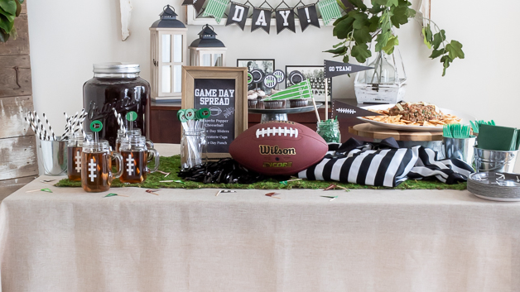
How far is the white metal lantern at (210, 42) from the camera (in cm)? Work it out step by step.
Endpoints: (207, 24), (207, 66)
Actual span ≈ 23.9 cm
Span in pixels = 66 - 24 = 42 px
Focal length ≈ 590 px
Distance from the camera = focal length * actual span / span in pixels = 590 * 23.9 / 42 = 335.7 cm
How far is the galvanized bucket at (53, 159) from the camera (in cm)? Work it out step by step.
Endpoints: (51, 140), (51, 176)
Actual span ≈ 9.8 cm
Span in pixels = 176 - 140 = 36 px
Distance from the camera = focal length * actual span / span in pixels = 590 * 9.8 / 36 = 160.6 cm
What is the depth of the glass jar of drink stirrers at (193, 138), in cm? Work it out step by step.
Endpoints: (193, 108), (197, 165)
Actual span ≈ 16.1 cm
Span in pixels = sqrt((197 - 193)^2 + (165 - 108)^2) = 57 px
Distance from the camera = focal length * actual span / span in pixels = 590 * 16.1 / 57 = 166.6 cm
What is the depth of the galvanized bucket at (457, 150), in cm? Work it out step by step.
Endpoints: (442, 142), (476, 142)
Actual span ≈ 9.9 cm
Span in pixels = 476 - 442 = 34 px
Distance from the camera = focal length * actual span / span in pixels = 590 * 9.9 / 34 = 171.8 cm
